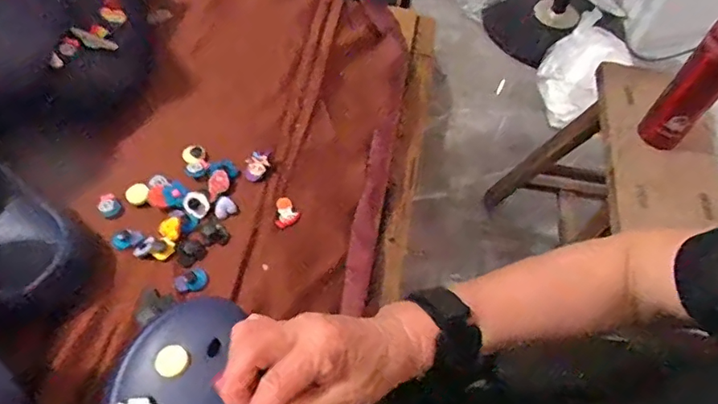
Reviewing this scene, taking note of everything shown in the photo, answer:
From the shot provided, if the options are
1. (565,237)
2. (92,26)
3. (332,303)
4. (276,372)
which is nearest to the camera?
(276,372)

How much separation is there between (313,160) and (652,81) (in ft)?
1.876

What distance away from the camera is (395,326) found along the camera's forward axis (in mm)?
356

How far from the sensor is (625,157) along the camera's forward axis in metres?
0.730

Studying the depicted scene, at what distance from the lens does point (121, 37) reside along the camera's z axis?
0.529 m

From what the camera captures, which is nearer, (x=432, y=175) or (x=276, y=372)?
(x=276, y=372)

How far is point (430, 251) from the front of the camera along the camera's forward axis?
1.275 m

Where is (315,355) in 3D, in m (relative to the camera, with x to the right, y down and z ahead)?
(-0.026, 0.090, 0.306)

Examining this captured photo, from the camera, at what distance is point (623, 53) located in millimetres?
1227

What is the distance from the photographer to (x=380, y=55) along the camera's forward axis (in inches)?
23.08

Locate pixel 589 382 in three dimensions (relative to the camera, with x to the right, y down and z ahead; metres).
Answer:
(0.159, 0.124, 0.361)

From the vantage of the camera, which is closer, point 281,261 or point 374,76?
point 281,261

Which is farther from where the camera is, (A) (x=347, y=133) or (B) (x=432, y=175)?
(B) (x=432, y=175)

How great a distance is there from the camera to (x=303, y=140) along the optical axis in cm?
52.0

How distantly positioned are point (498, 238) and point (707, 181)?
53.5cm

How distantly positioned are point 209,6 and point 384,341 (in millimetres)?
485

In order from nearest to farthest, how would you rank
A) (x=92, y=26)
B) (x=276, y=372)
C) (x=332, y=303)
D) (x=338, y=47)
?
(x=276, y=372) < (x=332, y=303) < (x=92, y=26) < (x=338, y=47)

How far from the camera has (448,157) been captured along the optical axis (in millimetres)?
1259

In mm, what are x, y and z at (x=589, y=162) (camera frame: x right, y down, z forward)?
(445, -77, 1001)

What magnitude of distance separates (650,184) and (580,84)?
0.558 metres

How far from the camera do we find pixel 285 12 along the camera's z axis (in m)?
0.639

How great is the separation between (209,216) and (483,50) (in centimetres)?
122.8

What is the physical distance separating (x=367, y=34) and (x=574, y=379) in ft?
1.387
